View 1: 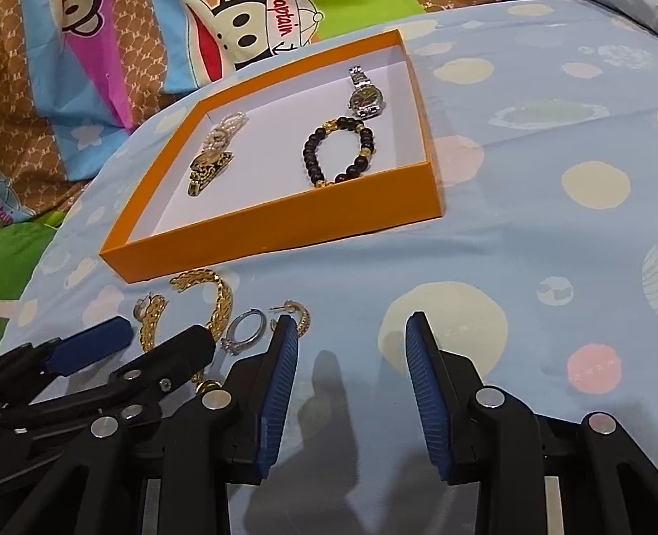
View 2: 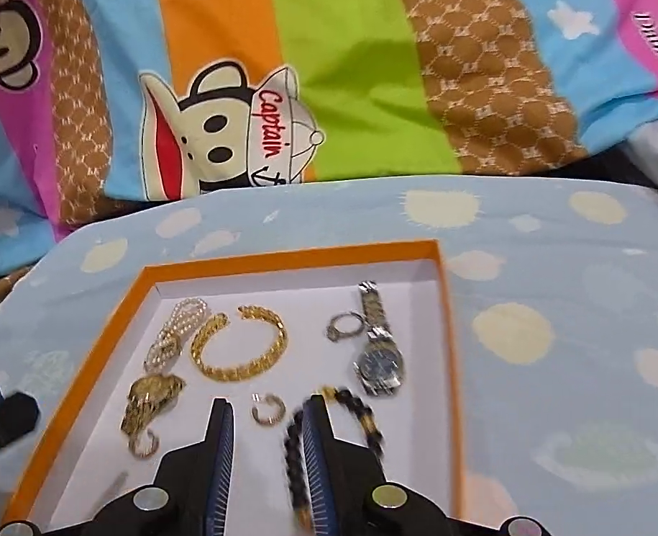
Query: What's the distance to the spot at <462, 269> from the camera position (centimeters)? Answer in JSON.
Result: {"result_cm": 28.9}
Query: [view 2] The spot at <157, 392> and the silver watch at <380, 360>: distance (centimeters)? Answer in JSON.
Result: {"result_cm": 12.6}
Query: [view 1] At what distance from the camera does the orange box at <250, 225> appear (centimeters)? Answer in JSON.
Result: {"result_cm": 18.3}
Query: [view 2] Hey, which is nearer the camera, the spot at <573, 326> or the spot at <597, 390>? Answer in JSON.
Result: {"result": "spot at <597, 390>"}
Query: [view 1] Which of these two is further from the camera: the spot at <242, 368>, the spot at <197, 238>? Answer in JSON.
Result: {"result": "spot at <197, 238>"}
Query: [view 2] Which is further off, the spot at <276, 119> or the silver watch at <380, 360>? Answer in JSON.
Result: {"result": "spot at <276, 119>"}
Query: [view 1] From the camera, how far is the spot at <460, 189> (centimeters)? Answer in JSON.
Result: {"result_cm": 17.6}
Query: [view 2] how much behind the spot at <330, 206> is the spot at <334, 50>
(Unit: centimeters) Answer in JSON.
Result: {"result_cm": 6.1}
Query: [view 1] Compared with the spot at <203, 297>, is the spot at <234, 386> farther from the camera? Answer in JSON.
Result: {"result": false}
